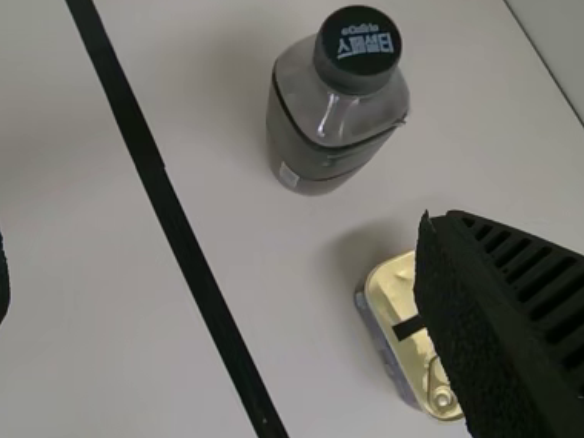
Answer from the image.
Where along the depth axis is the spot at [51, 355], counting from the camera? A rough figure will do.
Around 15 inches.

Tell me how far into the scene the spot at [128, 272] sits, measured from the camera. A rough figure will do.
Around 16 inches.

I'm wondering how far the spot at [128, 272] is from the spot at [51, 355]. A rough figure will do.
Around 3 inches.

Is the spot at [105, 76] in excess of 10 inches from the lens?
Yes.

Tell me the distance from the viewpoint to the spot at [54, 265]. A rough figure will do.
Around 16 inches.

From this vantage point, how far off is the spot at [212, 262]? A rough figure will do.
Around 16 inches.

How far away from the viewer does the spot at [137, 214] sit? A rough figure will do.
Around 16 inches.

